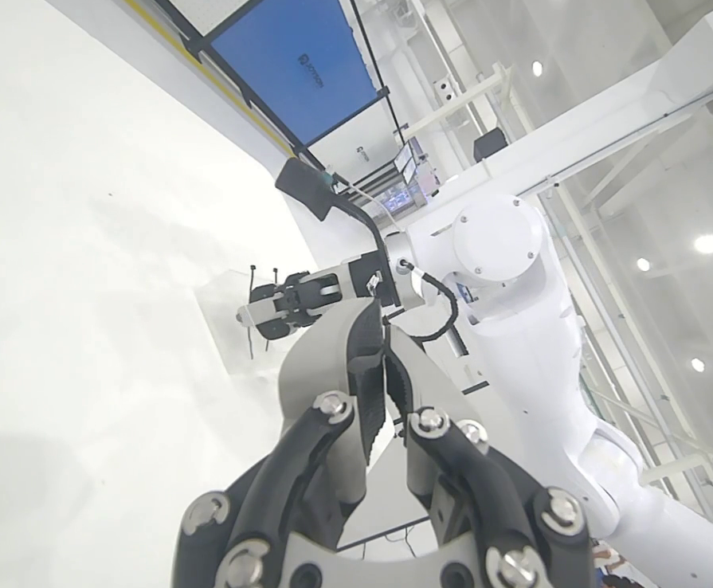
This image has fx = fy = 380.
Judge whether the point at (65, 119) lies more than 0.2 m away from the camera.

Yes

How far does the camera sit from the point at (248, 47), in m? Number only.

2.28

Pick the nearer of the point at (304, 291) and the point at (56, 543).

point at (56, 543)

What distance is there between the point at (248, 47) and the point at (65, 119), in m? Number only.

2.38

